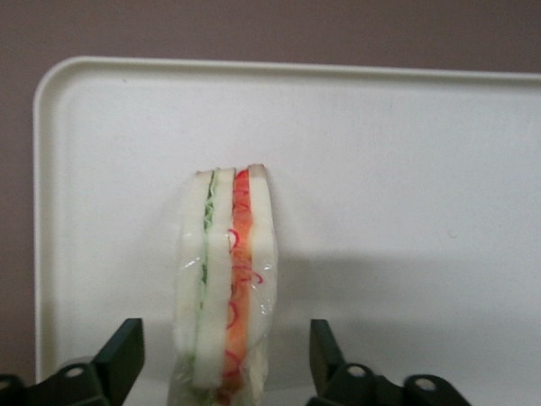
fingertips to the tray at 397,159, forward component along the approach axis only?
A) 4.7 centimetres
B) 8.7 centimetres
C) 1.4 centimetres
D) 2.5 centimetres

B)

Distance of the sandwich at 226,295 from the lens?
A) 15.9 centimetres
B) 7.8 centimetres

A)

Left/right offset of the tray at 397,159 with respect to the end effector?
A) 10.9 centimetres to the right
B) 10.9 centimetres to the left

A)

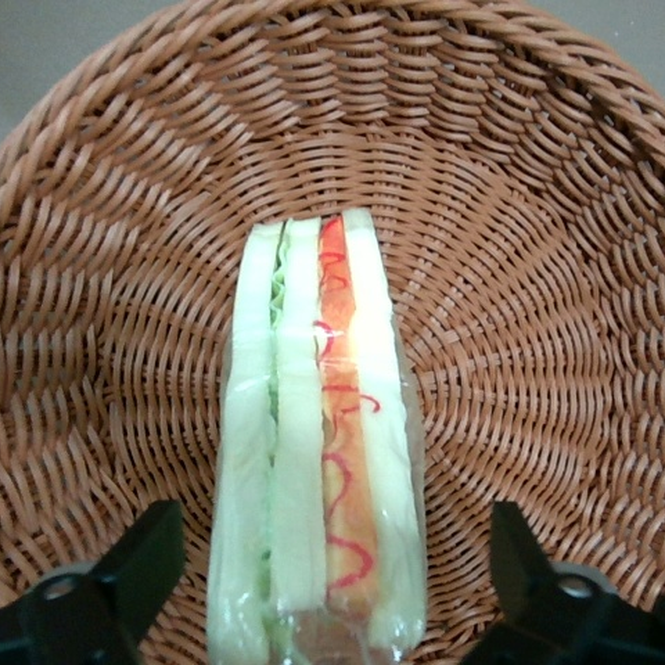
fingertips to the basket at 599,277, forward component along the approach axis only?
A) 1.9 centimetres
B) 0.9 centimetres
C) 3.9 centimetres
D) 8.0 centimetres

D)

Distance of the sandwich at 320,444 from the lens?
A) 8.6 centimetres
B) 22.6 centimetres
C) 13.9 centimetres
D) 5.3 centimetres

C)

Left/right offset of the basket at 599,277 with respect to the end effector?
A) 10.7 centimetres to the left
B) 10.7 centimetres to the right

B)

